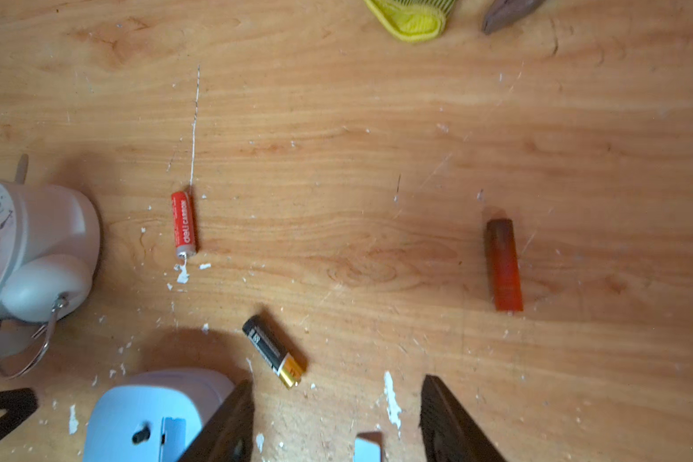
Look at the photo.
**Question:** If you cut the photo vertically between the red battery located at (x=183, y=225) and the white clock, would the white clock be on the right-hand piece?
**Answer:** no

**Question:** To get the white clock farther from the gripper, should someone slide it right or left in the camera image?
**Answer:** left

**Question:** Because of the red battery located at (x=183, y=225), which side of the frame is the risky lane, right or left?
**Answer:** left

